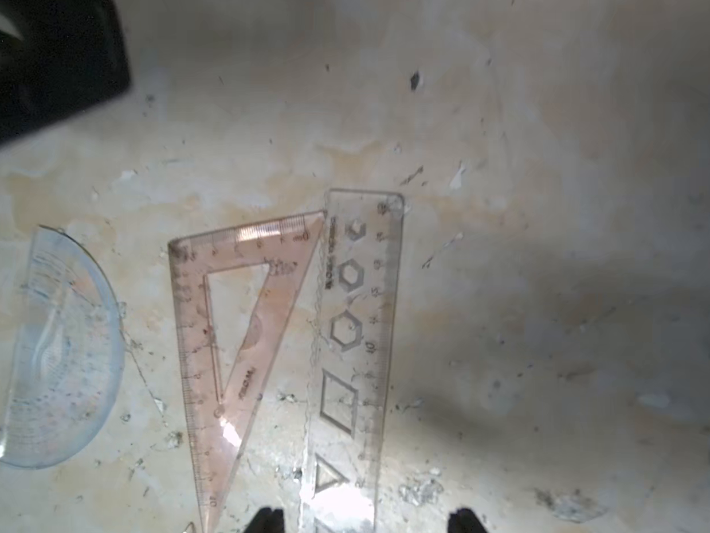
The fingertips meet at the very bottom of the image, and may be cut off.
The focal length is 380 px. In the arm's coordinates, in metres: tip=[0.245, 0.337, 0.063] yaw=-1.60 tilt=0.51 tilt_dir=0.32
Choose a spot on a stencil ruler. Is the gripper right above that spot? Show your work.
Stencil ruler: pixel (362, 243)
Where the gripper would land: (387, 449)
Error right in the image ≈ -0.010 m
Error up in the image ≈ 0.077 m
Image right, in the arm's axes = (cos(yaw), sin(yaw)) = (cos(-1.60), sin(-1.60)) = (-0.029, -1.000)
Image up, in the arm's axes = (-sin(yaw), cos(yaw)) = (1.000, -0.029)
Move = error right · image right + error up · image up = -0.010 · (-0.029, -1.000) + 0.077 · (1.000, -0.029) = (0.077, 0.008) m
Goal = tip + move = (0.245, 0.337) + (0.077, 0.008) = (0.322, 0.345) m
Length of the move = √(0.077² + 0.008²) = 0.077 m
Lined up (within 0.02 m)? 0.077 ≥ 0.02, so no
